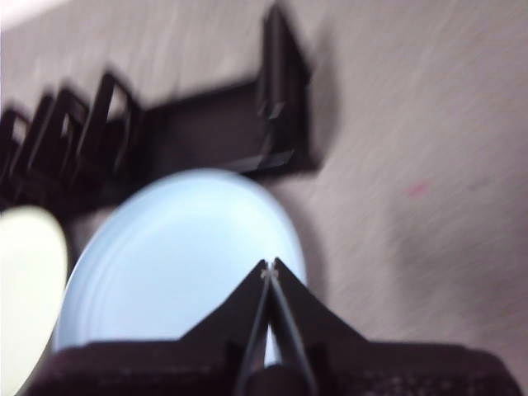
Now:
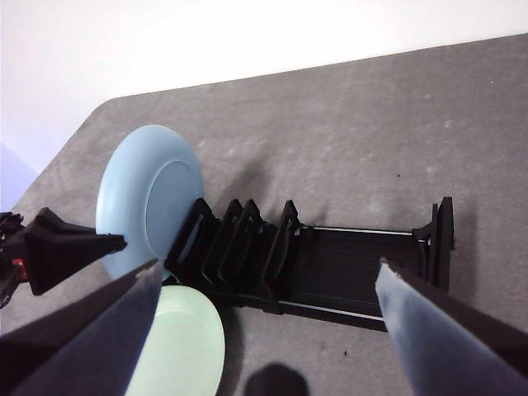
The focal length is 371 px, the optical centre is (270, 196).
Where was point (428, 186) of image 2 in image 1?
hidden
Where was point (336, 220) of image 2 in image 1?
[187, 92]
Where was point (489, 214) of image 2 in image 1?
[345, 30]
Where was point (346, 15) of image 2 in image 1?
out of view
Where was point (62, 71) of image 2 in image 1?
out of view
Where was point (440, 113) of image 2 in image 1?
out of view
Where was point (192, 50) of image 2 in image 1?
out of view
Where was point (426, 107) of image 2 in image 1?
out of view
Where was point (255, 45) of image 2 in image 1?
out of view
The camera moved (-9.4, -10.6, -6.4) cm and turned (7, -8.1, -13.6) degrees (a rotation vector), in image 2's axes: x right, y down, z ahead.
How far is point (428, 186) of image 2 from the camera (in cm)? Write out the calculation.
Match in image 1: hidden, so can't triangulate
Depth ≈ 47.0 cm
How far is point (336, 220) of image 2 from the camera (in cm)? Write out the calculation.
Match in image 1: (187, 92)
Lens distortion: small
Corrected for the turn = (187, 92) rotated by (-7, 8.1, 13.6) degrees = (262, 131)
Disparity in y = 131 - 220 = -89 px
Pixels from centre = 131 - 196 = -65 px
Depth = (focal length * move down - pixels from centre * move ahead) / disparity = (371 * (-10.6) - (-65) * (-6.4)) / (-89) = (-3932.6 - 416) / (-89) = -4348.6 / (-89) = 48.9 cm
